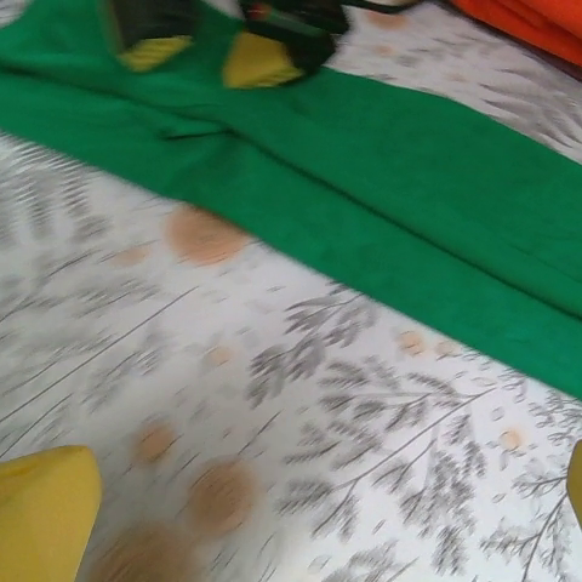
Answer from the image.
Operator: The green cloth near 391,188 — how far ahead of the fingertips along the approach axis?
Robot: The green cloth near 391,188: 22.2 cm.
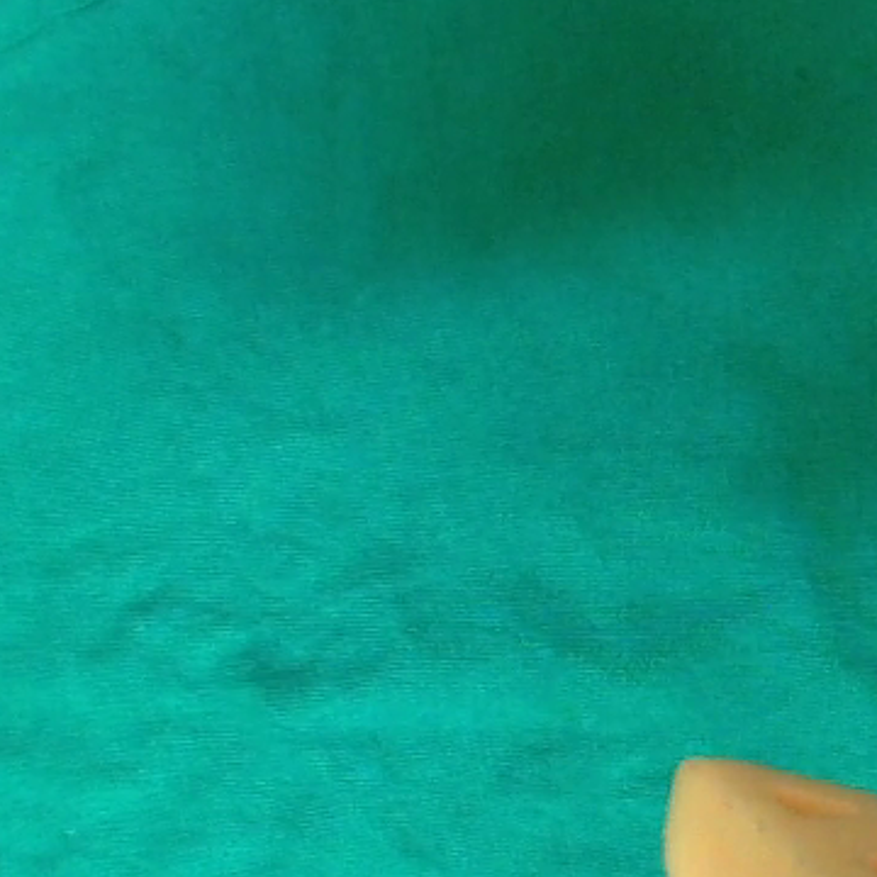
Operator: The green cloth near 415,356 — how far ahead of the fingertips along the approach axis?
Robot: The green cloth near 415,356: 6.8 cm.
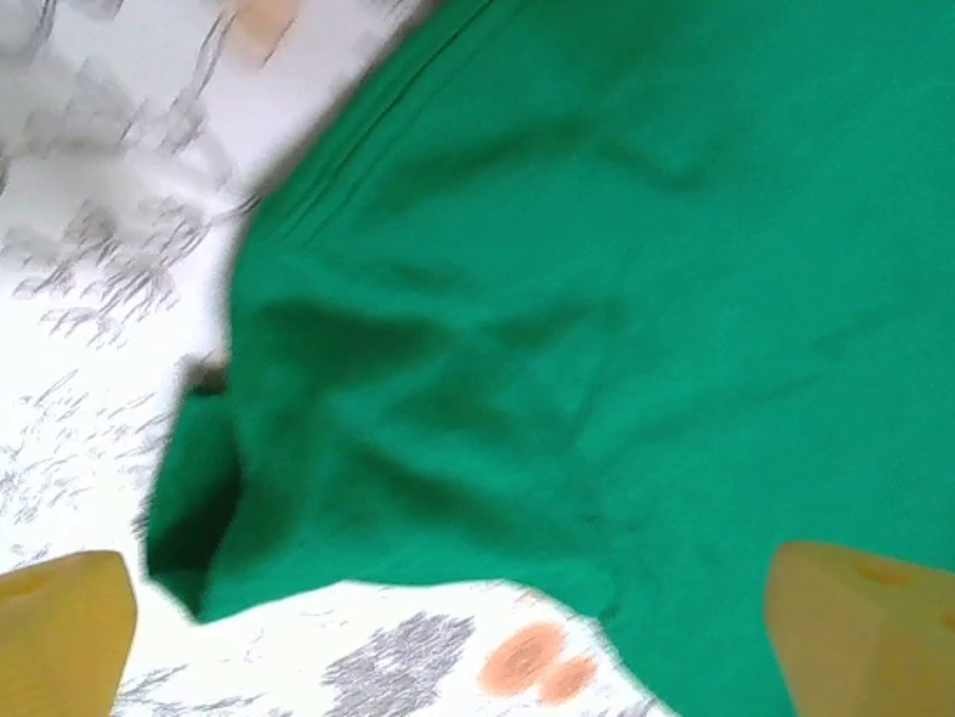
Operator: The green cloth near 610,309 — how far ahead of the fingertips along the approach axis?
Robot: The green cloth near 610,309: 11.1 cm.
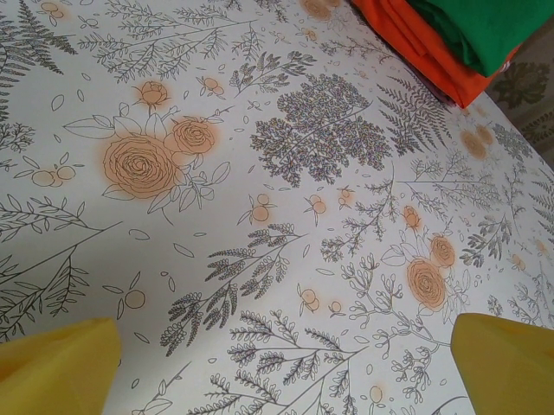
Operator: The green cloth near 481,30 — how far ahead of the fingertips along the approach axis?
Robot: The green cloth near 481,30: 30.8 cm.
